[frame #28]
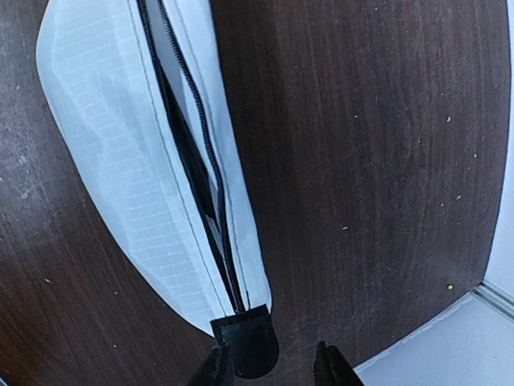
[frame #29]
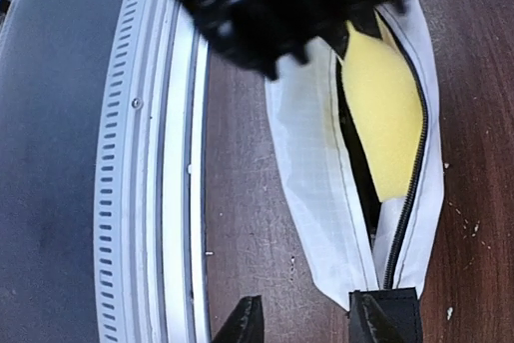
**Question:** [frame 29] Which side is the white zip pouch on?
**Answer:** right

